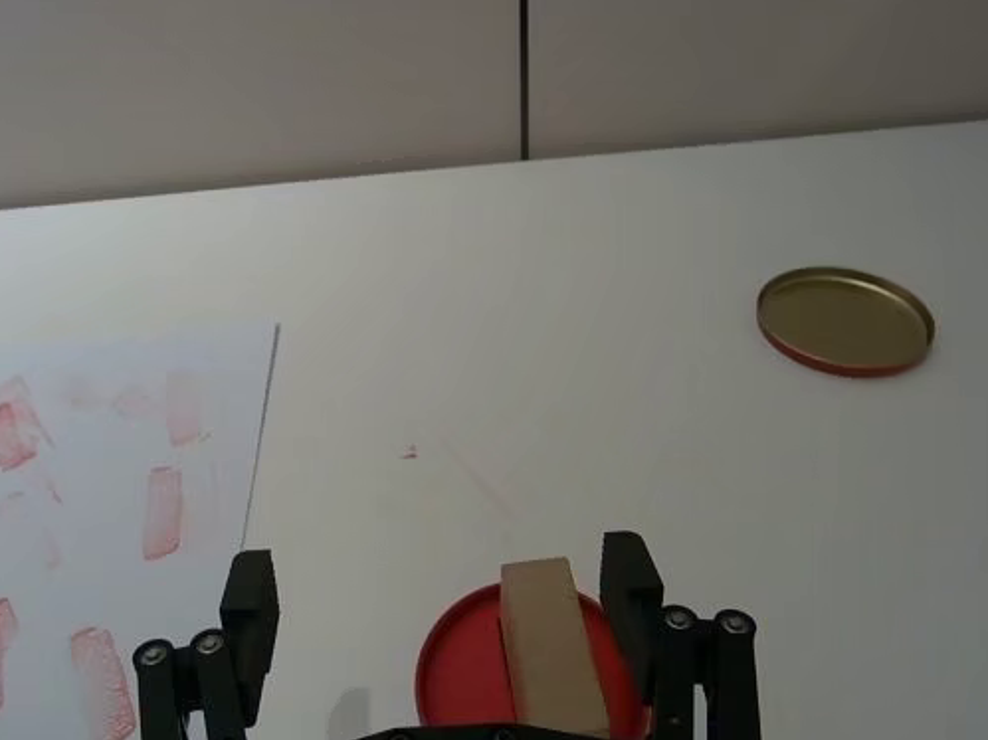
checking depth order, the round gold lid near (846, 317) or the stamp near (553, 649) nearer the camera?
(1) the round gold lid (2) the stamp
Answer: 2
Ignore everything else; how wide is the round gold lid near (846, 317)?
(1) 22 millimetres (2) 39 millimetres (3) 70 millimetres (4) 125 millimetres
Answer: 3
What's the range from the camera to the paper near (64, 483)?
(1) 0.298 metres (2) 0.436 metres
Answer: 1
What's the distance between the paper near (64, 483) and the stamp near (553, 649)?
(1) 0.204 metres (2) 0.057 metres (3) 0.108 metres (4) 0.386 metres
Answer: 1
